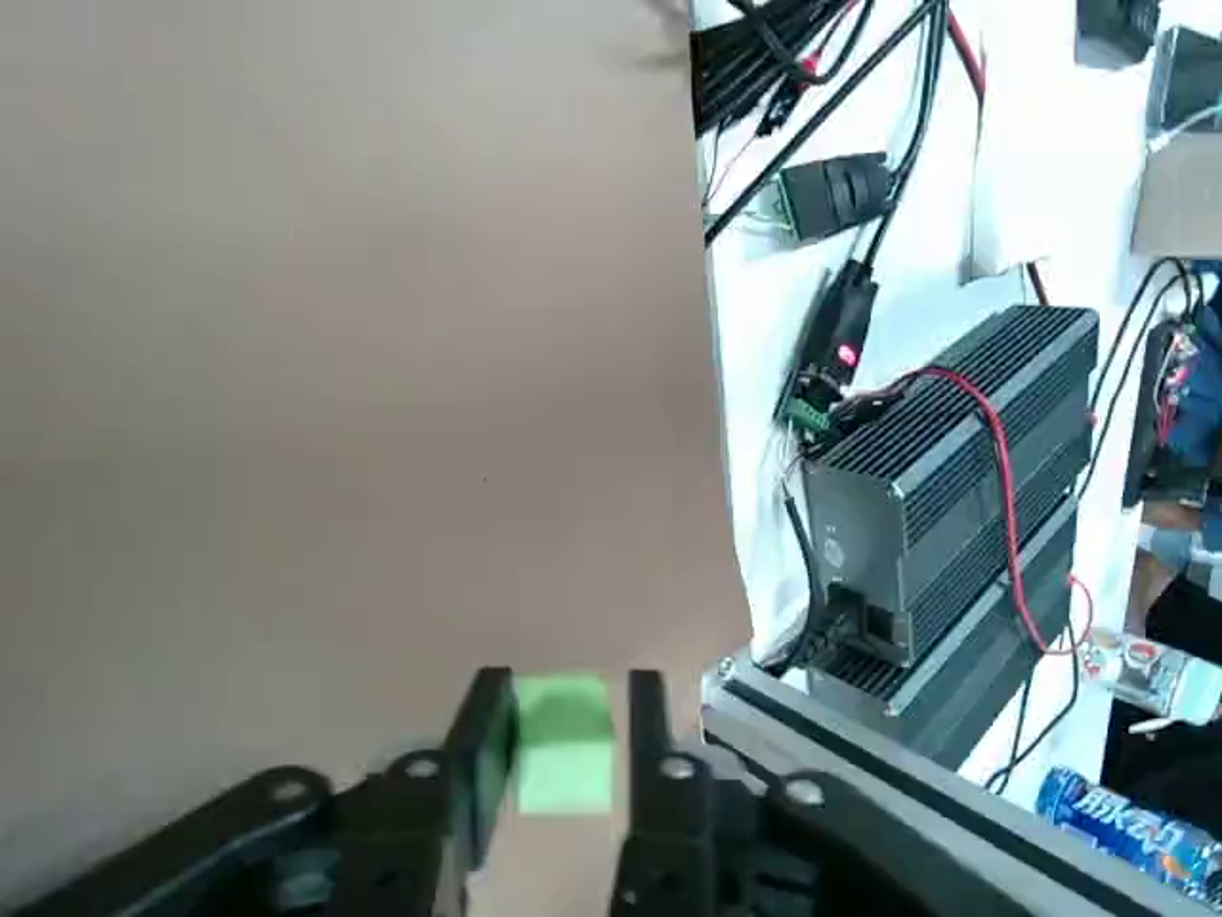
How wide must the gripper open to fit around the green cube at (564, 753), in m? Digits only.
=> 0.019
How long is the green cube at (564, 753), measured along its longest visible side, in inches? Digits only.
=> 1.1
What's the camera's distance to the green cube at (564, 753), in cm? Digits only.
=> 13.6
